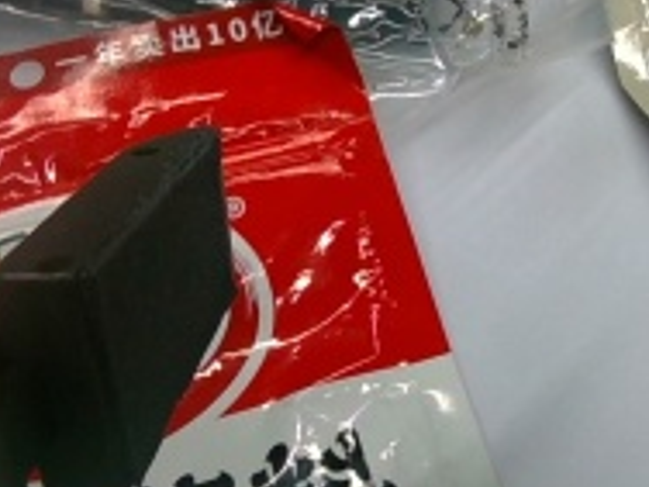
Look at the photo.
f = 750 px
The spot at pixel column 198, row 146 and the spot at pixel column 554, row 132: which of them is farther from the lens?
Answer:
The spot at pixel column 554, row 132.
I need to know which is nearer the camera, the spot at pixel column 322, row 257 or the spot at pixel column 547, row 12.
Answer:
The spot at pixel column 322, row 257.
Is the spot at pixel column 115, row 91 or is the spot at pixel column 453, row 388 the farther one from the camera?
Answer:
The spot at pixel column 115, row 91.
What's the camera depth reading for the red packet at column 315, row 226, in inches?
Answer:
About 7.1 in.
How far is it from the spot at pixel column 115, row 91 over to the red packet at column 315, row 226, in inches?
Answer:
About 2.3 in.
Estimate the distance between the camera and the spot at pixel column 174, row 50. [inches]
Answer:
About 7.6 in.
